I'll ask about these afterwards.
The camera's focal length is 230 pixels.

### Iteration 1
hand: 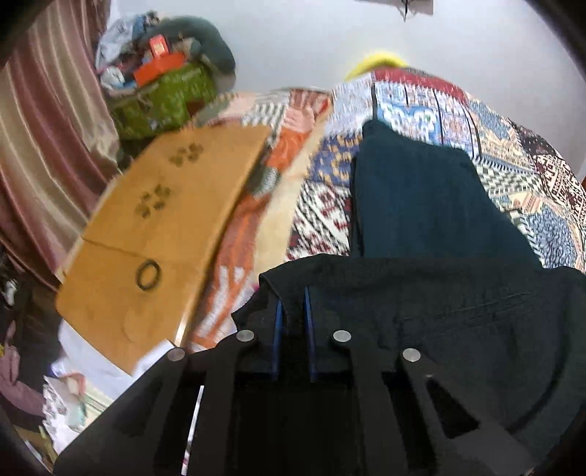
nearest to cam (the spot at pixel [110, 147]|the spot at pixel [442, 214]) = The spot at pixel [442, 214]
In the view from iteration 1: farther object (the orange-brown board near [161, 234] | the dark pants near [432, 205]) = The orange-brown board

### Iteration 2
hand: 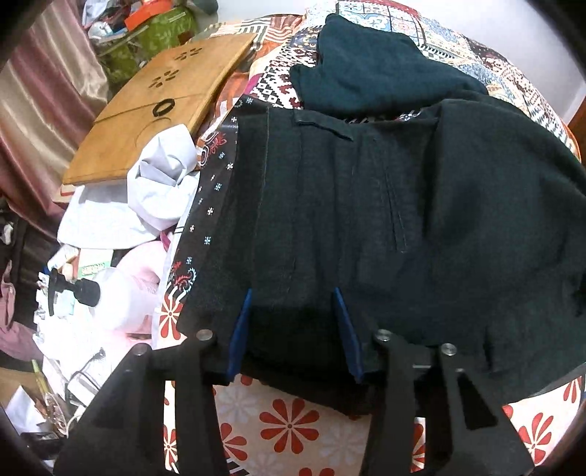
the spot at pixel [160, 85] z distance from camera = 32.7 cm
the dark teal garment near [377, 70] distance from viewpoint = 22.8 cm
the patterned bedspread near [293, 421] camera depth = 10.1 cm
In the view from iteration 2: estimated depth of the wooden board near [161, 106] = 29.3 cm

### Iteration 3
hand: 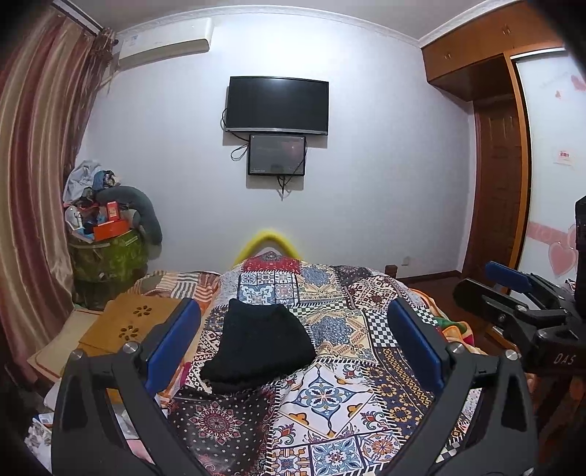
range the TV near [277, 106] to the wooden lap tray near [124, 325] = 155.0 cm
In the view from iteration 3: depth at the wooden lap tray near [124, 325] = 55.7 cm
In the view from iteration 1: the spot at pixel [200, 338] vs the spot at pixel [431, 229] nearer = The spot at pixel [431, 229]
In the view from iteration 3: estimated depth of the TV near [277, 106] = 140.3 cm
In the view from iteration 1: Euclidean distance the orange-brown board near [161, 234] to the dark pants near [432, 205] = 36.7 cm
